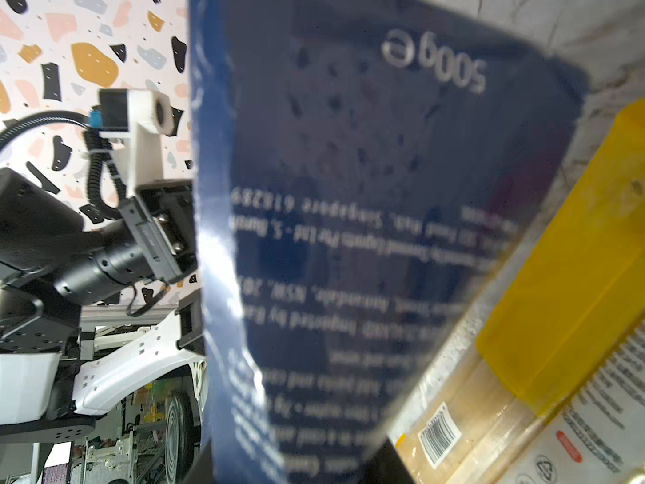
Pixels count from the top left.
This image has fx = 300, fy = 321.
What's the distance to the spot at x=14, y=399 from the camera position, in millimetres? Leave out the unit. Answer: 301
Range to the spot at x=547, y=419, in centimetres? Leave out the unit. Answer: 17
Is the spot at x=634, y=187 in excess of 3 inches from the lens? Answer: yep
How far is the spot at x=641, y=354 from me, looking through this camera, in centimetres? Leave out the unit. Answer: 14
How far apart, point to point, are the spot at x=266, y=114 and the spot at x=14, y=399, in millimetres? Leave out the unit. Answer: 457
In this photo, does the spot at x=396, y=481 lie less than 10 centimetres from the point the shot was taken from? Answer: yep
